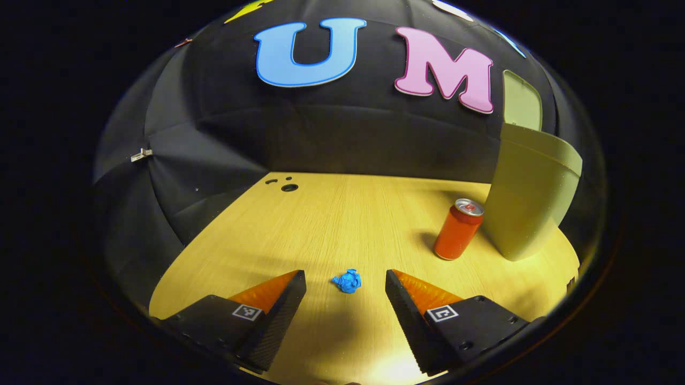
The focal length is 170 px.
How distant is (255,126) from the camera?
0.44 m

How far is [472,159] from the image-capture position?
0.46m

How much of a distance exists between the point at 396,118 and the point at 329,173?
0.31m

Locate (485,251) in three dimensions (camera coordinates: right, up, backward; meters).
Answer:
(0.298, -0.125, -0.251)

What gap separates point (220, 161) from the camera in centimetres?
49.0

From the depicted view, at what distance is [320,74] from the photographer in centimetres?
33.5

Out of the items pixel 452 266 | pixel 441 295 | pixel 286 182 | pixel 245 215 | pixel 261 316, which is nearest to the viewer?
pixel 261 316

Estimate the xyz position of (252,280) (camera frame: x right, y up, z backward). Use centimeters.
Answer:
(-14.0, -14.3, -20.8)

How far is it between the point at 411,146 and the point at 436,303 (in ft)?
1.66

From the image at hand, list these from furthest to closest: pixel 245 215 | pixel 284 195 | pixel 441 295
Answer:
pixel 284 195 > pixel 245 215 > pixel 441 295

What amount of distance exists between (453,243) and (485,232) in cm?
17.7

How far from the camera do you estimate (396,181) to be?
566 millimetres

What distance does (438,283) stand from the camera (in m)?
0.21

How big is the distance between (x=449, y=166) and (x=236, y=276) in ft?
2.22

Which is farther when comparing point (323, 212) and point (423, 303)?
point (323, 212)

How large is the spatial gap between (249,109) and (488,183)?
0.92m

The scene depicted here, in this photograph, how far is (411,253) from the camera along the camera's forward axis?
27.5 centimetres

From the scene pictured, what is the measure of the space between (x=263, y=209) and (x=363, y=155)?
34.7 centimetres

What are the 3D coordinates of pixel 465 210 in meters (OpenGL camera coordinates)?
(0.184, -0.021, -0.210)

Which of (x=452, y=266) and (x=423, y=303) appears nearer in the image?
(x=423, y=303)

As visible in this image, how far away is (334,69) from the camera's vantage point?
32.6cm

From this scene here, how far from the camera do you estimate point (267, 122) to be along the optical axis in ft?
1.44

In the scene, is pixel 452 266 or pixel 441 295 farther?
pixel 452 266
